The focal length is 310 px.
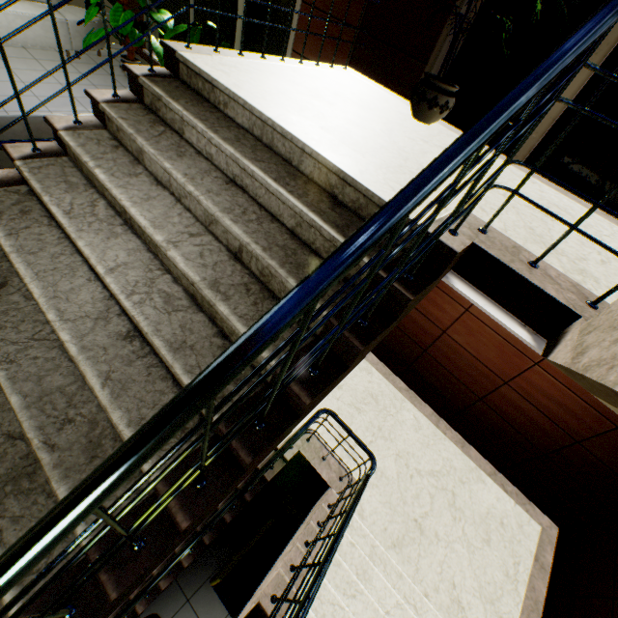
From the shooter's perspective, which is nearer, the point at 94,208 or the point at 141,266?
the point at 141,266

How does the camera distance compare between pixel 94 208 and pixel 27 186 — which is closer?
pixel 94 208

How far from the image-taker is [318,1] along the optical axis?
3777 mm

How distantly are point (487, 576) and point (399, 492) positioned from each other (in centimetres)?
133

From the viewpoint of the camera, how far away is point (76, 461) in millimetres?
1403

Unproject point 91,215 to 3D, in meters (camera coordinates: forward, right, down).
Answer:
(1.93, -1.36, -0.58)

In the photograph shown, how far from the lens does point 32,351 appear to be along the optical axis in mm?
1648

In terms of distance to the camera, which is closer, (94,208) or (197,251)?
(197,251)

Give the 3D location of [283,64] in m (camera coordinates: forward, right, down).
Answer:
(2.97, -0.25, -2.36)

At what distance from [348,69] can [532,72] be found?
3728 millimetres

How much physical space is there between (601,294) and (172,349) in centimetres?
226

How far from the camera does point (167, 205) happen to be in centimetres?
193

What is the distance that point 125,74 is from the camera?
5887 millimetres

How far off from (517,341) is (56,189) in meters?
4.72

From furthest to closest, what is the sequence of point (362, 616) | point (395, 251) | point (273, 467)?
1. point (273, 467)
2. point (362, 616)
3. point (395, 251)

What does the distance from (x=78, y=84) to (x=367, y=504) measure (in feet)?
26.2

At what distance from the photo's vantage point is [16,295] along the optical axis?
182 cm

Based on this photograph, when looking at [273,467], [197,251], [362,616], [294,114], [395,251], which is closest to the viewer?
[395,251]

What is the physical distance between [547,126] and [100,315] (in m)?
4.05

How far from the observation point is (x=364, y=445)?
3.40 m

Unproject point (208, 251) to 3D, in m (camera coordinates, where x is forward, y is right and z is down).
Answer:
(1.77, -0.58, -0.33)

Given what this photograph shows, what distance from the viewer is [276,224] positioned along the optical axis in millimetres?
1830

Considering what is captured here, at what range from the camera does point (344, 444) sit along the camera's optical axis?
4355 millimetres
